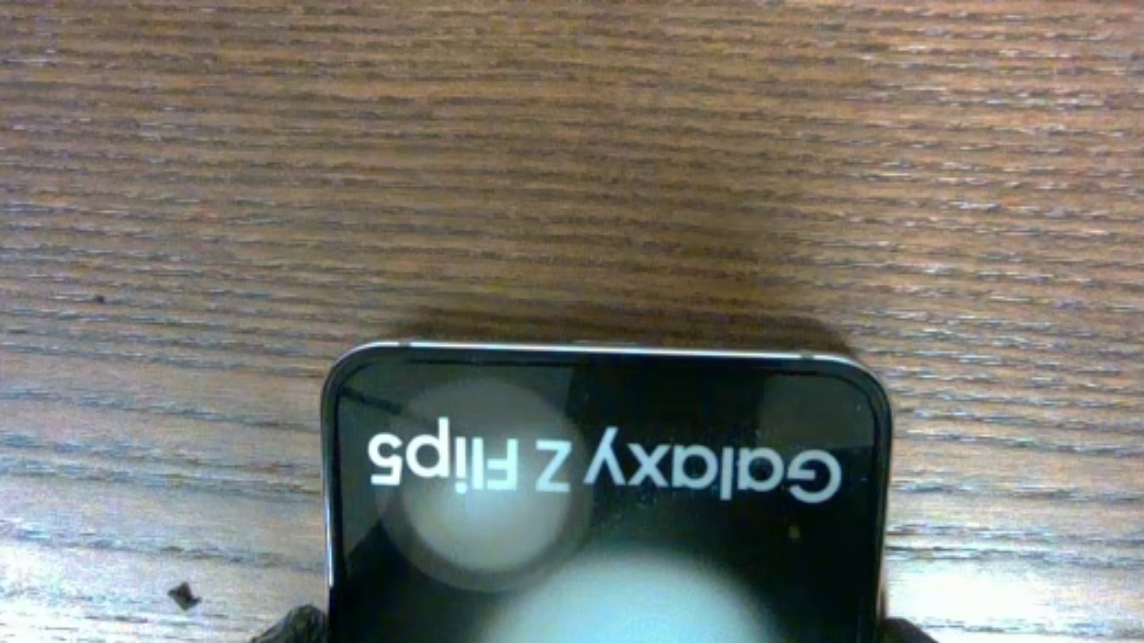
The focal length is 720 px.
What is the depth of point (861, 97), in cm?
9.1
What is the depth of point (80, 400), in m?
0.102
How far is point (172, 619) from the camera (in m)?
0.106
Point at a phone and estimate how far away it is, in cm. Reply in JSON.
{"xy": [607, 503], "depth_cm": 8.4}
